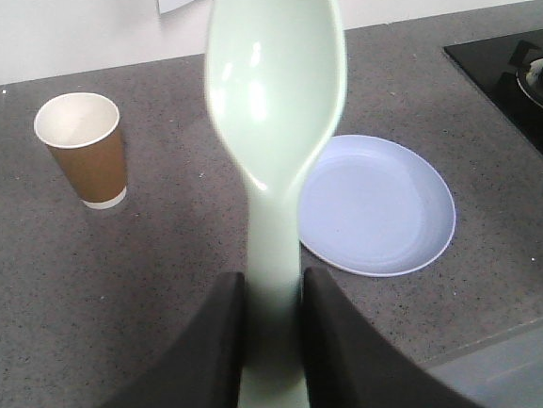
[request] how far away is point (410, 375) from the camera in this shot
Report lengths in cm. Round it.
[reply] 7 cm
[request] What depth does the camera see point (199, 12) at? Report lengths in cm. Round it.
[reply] 74 cm
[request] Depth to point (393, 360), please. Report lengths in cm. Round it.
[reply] 8 cm
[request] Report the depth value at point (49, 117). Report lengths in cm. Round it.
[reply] 52 cm
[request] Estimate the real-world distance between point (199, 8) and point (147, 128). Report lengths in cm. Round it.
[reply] 22 cm
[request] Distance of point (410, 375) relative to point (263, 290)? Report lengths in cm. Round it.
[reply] 6 cm
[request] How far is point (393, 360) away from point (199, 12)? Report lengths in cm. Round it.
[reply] 75 cm
